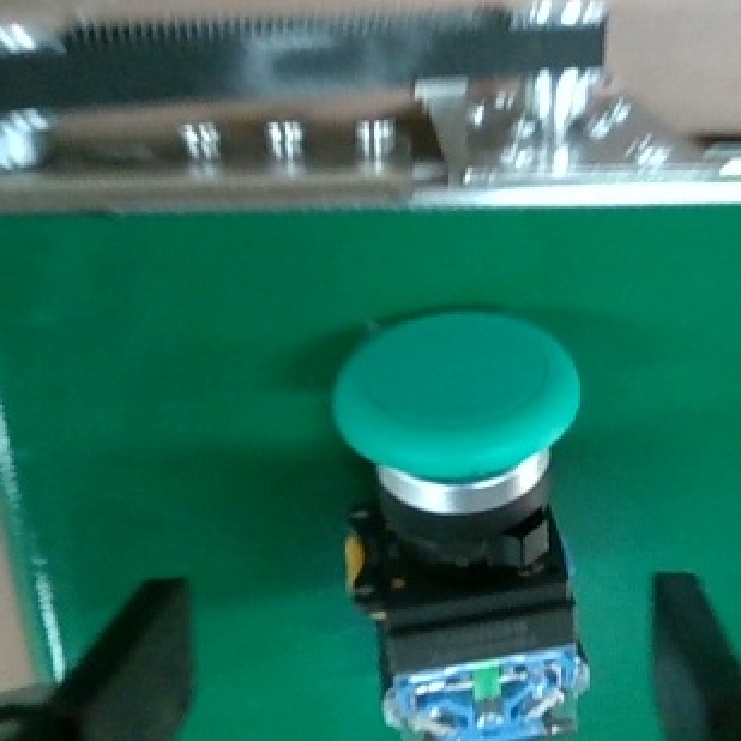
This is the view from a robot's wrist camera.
Input: Can I get the width of the green-capped button at (452,396)? Tell me briefly.
Output: I'd estimate 4.1 cm.
Input: Guess how far the green-capped button at (452,396) is from the lens. Tell me briefly.
Output: Estimated at 15.3 cm.
